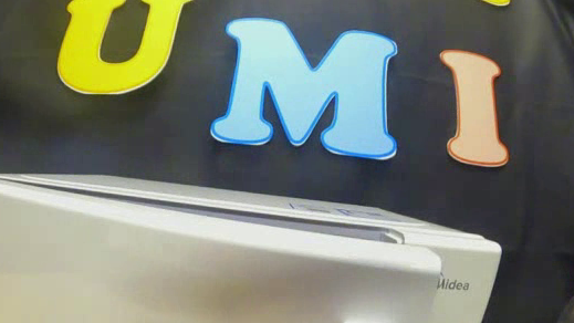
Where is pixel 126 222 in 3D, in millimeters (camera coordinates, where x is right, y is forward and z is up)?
(-67, 139, -28)

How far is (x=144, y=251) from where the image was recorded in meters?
0.136

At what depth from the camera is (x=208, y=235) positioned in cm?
13.5

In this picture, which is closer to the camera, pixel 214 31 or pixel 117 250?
pixel 117 250

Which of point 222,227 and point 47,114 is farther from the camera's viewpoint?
point 47,114

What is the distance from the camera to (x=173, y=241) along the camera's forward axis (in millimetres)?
135

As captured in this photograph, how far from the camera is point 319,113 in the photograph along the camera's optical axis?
24.91 inches

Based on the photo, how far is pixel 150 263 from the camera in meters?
0.135

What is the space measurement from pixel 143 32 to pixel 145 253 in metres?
0.662

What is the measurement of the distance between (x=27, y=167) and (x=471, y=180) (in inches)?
33.79

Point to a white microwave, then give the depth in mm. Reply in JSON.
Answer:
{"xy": [145, 299], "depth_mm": 135}

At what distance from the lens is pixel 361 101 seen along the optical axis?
2.110 feet

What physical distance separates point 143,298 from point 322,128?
1.728 feet

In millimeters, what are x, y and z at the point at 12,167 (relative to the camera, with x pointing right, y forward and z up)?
(-540, 574, 8)

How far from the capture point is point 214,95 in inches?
24.84

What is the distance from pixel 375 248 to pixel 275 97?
0.529 meters

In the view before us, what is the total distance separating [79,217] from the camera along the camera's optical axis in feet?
0.467

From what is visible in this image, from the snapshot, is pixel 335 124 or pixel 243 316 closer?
pixel 243 316
